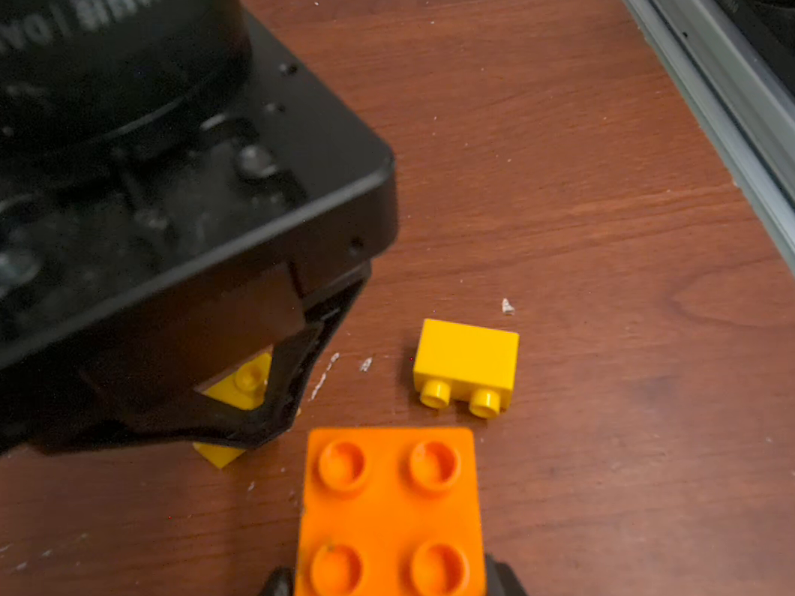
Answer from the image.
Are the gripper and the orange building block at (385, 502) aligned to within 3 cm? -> Yes.
